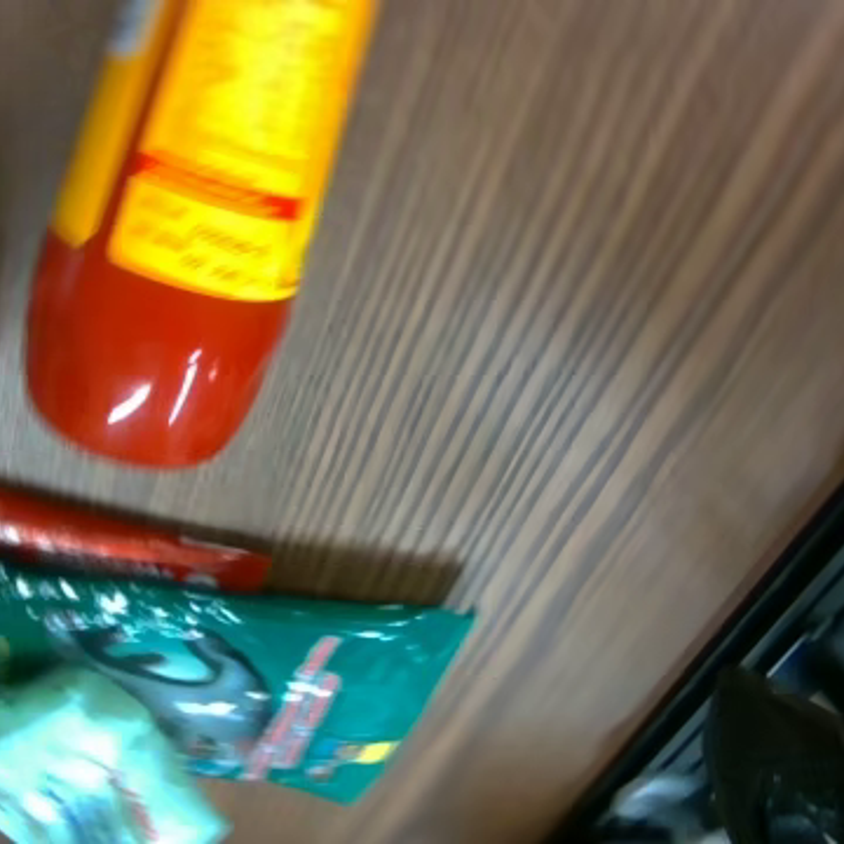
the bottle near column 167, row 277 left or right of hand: left
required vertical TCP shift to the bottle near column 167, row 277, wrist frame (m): up: 0.034
